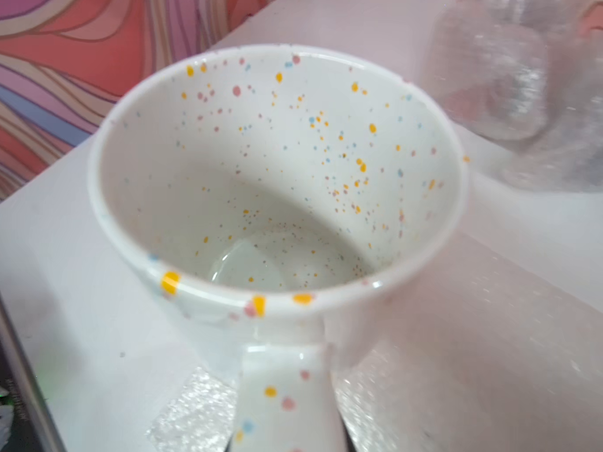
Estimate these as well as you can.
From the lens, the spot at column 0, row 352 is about 272 millimetres away.
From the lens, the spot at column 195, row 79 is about 97 millimetres away.
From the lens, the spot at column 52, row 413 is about 248 millimetres away.
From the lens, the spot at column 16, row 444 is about 233 millimetres away.
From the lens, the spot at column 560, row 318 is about 249 millimetres away.
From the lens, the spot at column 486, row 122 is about 288 millimetres away.
